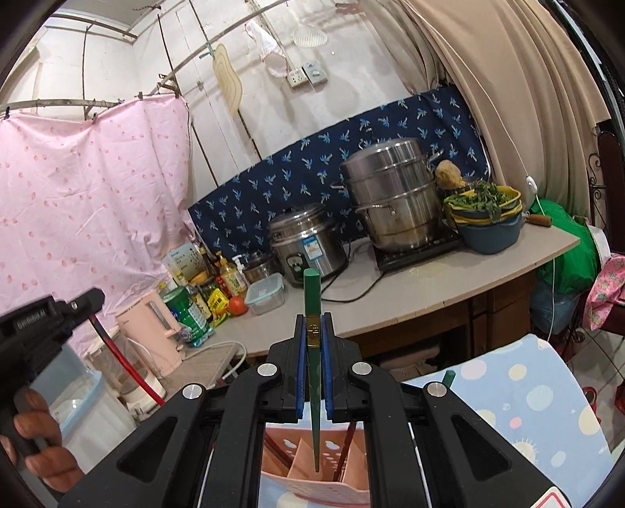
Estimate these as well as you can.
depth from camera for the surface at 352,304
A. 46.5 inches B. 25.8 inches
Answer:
B. 25.8 inches
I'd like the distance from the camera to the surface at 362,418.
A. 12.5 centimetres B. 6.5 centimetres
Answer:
B. 6.5 centimetres
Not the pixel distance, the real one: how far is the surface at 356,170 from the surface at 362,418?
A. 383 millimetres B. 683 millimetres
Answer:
B. 683 millimetres
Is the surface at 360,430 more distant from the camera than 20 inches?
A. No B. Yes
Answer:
A. No
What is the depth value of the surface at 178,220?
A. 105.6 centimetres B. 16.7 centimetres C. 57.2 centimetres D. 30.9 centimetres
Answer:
A. 105.6 centimetres
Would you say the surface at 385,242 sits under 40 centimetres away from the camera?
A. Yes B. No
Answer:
B. No
